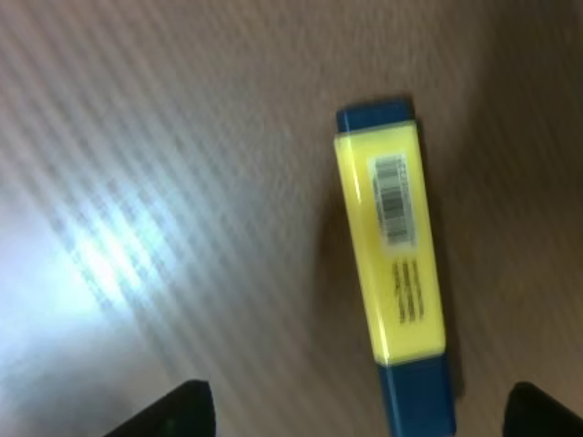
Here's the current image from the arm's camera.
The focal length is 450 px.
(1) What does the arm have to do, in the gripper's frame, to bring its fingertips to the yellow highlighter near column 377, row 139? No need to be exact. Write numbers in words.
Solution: right seven millimetres, then up forty-three millimetres, then forward sixty-two millimetres
